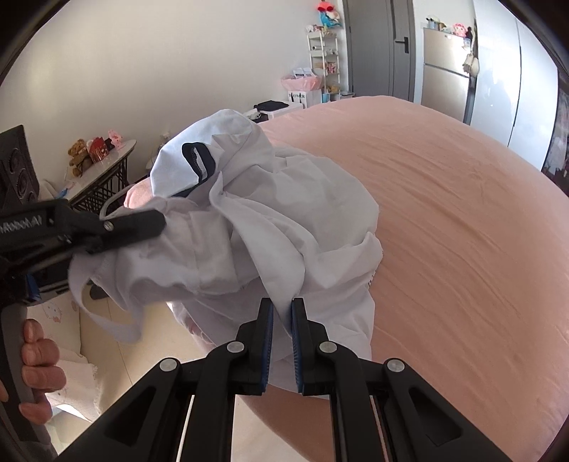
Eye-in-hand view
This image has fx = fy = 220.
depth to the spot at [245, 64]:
141.2 cm
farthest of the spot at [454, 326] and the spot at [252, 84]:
the spot at [252, 84]
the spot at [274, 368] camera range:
16.7 cm
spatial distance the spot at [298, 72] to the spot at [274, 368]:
241.8 cm
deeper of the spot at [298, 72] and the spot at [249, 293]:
the spot at [298, 72]
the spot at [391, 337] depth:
21.4 cm
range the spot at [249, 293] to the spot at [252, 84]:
209.9 cm
